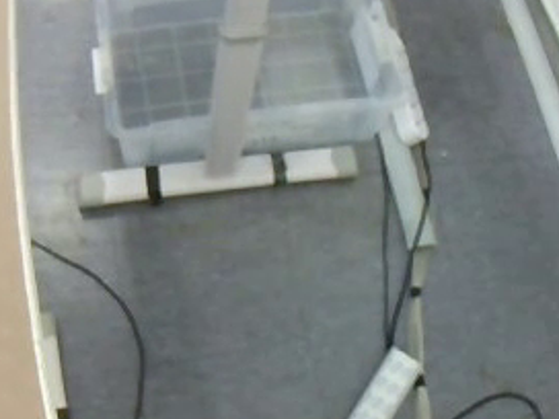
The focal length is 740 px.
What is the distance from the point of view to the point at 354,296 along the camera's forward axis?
1.284m

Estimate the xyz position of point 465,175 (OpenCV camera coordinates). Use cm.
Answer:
(35.6, -7.0, 141.6)

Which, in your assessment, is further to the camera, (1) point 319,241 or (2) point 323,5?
(2) point 323,5

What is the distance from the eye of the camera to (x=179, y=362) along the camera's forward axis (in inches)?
47.28

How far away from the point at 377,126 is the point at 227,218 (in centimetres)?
33.7

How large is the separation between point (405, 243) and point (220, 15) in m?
0.581

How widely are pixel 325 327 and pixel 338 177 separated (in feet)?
0.934

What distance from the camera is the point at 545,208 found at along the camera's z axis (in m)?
1.415

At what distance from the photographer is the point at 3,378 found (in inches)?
12.67

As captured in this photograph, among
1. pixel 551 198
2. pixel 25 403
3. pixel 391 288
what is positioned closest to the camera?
pixel 25 403

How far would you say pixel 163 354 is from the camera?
120.4 centimetres

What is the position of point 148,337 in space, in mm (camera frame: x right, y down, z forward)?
(-218, 206, 1213)

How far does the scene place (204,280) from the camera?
1267 mm

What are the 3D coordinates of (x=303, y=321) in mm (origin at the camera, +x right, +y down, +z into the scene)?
(39, 189, 1256)

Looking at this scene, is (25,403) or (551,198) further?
(551,198)

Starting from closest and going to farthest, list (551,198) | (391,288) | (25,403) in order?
(25,403), (391,288), (551,198)

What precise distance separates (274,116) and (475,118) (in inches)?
17.63

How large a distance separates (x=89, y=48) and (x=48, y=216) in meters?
0.368

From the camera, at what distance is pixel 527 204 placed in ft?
4.630

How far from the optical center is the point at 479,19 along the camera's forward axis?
160.1cm

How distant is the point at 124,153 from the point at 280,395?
0.498 metres

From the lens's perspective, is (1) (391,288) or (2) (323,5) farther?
(2) (323,5)

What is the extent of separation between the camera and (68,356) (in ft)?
3.892
